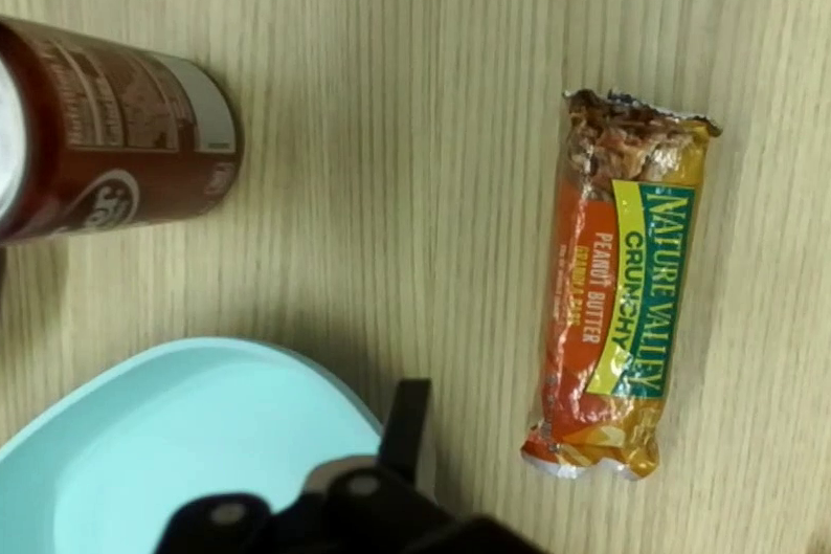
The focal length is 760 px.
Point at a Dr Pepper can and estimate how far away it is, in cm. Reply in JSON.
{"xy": [124, 139], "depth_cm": 19.9}
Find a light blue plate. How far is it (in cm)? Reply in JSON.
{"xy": [164, 453], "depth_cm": 29.5}
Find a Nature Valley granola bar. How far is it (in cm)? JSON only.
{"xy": [620, 286], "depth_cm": 23.4}
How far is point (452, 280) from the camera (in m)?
0.268
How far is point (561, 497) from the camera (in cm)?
27.8
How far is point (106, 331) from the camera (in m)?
0.292
